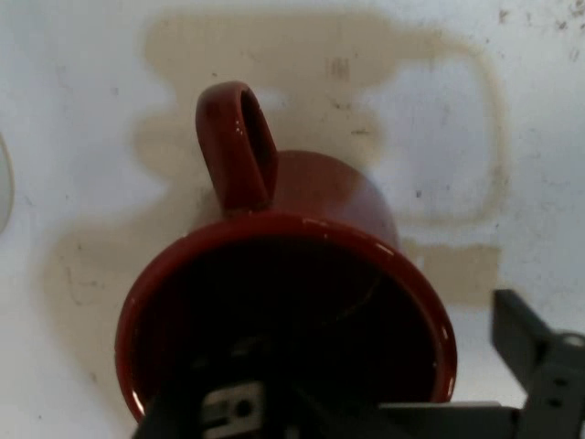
Input: Could you estimate how far pixel [513, 167] is from the camera in inches? A rough figure will do. Tell me briefly.
Output: It's 9 inches away.
Input: From this vantage point, how far off is pixel [484, 116] in inches? A rough figure will do. Tell me briefly.
Output: Its depth is about 9 inches.
Input: How far back from the lens is pixel [277, 85] in inches? A rough figure will do. Tell me briefly.
Output: It's 9 inches away.
Input: Does pixel [88, 16] lie beyond 4 inches of the camera?
Output: yes
Input: Which is farther from the spot the photo was taken from, pixel [17, 358] or pixel [22, 43]? Tell me briefly.
Output: Pixel [17, 358] is further away.
